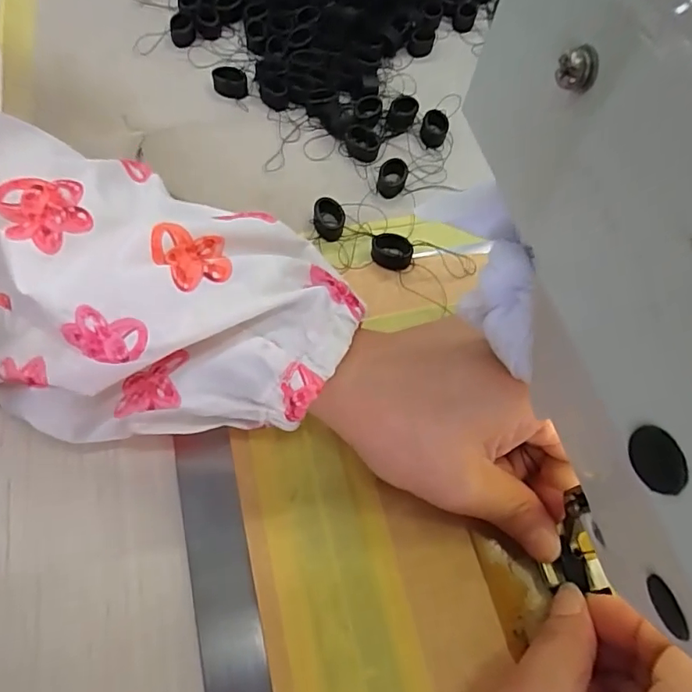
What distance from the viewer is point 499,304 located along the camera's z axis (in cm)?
15.6

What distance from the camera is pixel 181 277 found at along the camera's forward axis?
167 millimetres

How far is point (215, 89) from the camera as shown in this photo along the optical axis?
301mm

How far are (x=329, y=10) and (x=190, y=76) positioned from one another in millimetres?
99

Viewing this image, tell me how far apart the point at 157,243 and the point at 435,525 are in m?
0.148

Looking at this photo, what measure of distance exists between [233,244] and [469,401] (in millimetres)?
101

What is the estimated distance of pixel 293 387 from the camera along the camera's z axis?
174mm

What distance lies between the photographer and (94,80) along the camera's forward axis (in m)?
0.293

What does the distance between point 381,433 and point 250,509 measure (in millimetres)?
64

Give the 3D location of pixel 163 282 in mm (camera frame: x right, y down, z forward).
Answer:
(-59, -20, 166)

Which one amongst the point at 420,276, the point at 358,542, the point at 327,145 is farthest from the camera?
the point at 327,145

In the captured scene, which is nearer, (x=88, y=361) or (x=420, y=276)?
(x=88, y=361)

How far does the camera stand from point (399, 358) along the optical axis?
0.592 ft

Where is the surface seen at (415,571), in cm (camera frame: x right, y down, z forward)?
(2.7, 8.6, 19.7)

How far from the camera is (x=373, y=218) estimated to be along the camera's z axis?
10.60 inches

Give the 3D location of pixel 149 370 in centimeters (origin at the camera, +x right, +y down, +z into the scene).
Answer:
(-7.0, 0.9, 18.5)

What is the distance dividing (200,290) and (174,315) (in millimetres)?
12

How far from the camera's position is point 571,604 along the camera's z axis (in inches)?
7.18

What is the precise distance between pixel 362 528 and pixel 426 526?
0.085 feet

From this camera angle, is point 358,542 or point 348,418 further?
point 358,542

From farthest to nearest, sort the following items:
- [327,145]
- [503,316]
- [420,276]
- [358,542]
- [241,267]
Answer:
[327,145] > [420,276] > [358,542] > [241,267] > [503,316]

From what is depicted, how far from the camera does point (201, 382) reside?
0.173 metres

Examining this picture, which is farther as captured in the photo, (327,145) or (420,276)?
(327,145)
